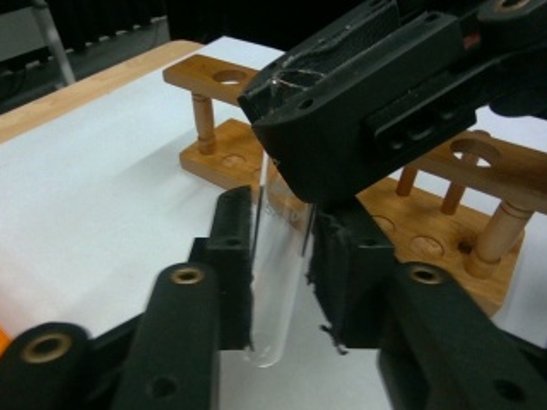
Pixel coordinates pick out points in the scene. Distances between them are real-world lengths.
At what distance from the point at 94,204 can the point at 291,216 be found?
0.786ft

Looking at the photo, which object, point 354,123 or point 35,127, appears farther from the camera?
point 35,127

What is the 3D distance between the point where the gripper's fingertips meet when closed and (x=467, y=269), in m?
0.154

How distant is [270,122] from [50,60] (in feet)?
7.593

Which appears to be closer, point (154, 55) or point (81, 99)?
point (81, 99)

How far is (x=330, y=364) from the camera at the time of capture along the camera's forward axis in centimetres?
19.3

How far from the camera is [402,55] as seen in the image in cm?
6.4

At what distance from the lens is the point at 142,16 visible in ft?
7.255

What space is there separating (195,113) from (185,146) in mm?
64

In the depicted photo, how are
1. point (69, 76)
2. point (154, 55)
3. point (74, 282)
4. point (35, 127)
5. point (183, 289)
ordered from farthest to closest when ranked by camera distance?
point (69, 76), point (154, 55), point (35, 127), point (74, 282), point (183, 289)

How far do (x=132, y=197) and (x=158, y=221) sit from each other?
0.036 metres

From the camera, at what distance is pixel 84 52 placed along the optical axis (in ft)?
6.573

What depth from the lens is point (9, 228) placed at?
0.839 ft

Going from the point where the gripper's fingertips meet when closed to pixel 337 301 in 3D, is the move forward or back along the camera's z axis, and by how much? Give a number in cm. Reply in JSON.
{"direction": "back", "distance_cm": 3.8}

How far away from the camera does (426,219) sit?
24.9cm

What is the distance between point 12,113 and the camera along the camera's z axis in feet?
1.341

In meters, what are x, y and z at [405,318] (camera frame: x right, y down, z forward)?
(0.022, 0.019, 0.063)

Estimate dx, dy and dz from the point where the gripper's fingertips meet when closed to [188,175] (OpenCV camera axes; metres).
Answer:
(-0.072, -0.032, 0.187)

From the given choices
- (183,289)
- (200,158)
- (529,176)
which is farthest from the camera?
(200,158)

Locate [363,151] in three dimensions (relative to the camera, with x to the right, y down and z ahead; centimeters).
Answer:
(1.6, -1.0, 6.8)

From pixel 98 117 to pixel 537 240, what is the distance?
1.271 ft

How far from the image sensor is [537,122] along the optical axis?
0.363 meters

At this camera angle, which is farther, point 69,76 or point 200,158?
point 69,76

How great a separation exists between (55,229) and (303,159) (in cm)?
24.9

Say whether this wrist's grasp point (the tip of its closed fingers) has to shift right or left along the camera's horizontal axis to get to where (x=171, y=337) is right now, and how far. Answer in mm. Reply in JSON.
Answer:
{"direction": "left", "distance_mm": 17}

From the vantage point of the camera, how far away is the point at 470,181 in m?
0.173

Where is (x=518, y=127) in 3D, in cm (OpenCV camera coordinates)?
(22.6, -7.2, 35.7)
